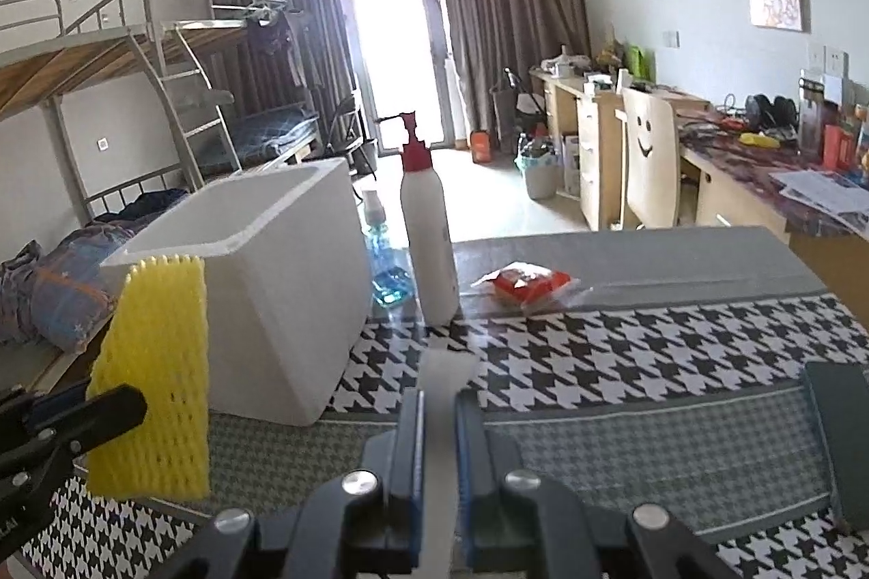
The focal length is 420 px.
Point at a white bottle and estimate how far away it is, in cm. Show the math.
Location: (430, 251)
Edge pixels: (405, 224), (447, 217)
Size in pixels = √((447 - 405)² + (224 - 217)²) = 43 px
Actual size ≈ 3.6 cm
Depth = focal length × actual size / size in pixels = 420 × 3.6 / 43 = 35.2 cm
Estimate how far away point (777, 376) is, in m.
0.265
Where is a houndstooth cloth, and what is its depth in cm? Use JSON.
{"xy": [676, 348], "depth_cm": 32.0}
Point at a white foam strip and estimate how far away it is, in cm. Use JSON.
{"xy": [437, 483], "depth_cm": 10.7}
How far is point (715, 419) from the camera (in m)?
0.251
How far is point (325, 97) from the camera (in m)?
3.322
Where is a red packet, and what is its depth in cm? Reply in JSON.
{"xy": [526, 283], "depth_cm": 39.3}
